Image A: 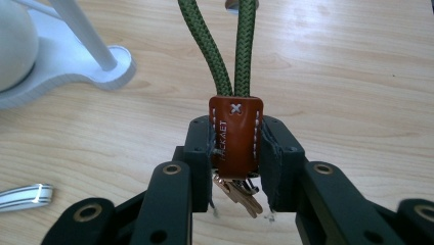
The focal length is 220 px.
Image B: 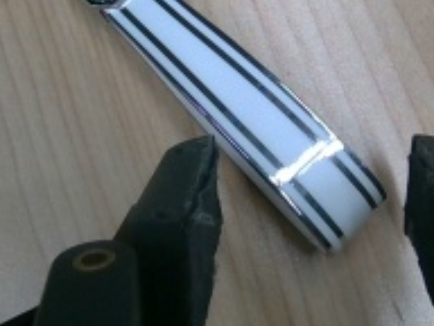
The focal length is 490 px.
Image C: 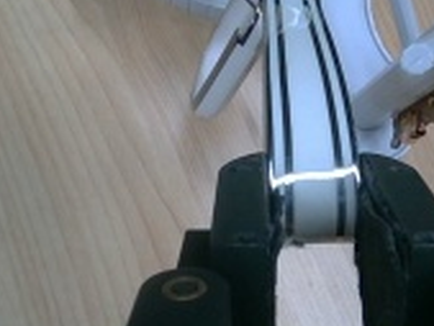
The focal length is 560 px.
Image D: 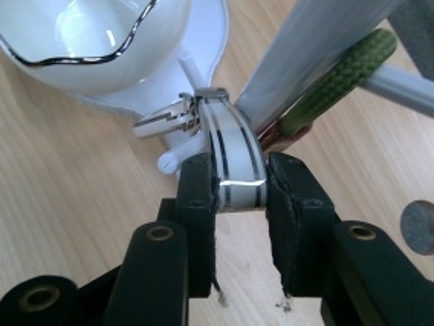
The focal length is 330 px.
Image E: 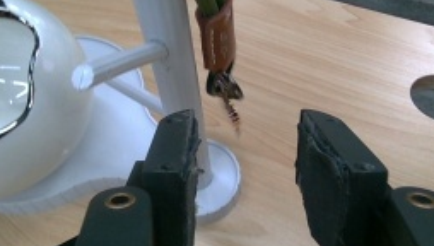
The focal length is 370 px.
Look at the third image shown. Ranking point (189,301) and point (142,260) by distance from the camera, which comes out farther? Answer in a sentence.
The farther one is point (142,260).
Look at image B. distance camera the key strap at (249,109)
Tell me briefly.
10.4 centimeters, roughly.
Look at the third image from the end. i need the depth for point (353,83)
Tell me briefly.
Approximately 27.8 centimeters.
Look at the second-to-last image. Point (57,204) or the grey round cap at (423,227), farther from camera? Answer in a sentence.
The more distant is the grey round cap at (423,227).
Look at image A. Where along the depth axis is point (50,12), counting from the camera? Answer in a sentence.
The camera is 20.7 centimeters from point (50,12).
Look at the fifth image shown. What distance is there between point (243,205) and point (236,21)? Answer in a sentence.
My estimate is 19.1 centimeters.
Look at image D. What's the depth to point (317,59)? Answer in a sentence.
The depth is 9.4 centimeters.
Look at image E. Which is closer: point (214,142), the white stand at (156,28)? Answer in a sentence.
It looks like the white stand at (156,28) is nearer.
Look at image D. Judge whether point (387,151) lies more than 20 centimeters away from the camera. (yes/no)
yes
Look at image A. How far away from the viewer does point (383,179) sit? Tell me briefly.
20.6 centimeters or so.
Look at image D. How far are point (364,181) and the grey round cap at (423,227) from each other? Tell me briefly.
~7.4 centimeters
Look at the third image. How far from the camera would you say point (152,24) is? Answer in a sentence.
It's 28.8 centimeters away.
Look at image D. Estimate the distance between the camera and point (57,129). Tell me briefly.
Approximately 26.3 centimeters.
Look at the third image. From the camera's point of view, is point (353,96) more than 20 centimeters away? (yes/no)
yes
